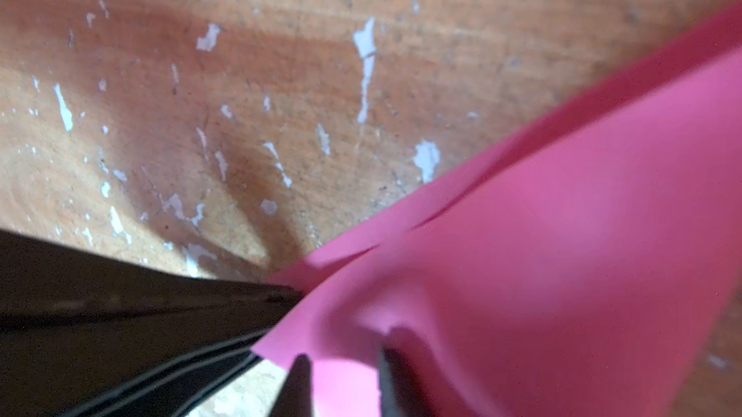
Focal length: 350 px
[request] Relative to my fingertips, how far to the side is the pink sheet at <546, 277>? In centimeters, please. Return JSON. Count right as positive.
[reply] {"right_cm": 3.8}
